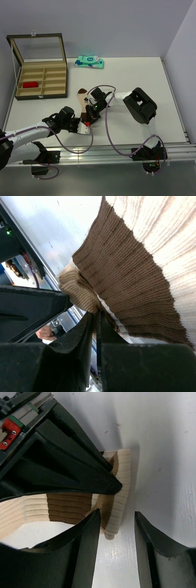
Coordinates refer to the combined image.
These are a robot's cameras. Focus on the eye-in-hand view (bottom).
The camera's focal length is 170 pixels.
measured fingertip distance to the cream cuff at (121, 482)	1.1 inches
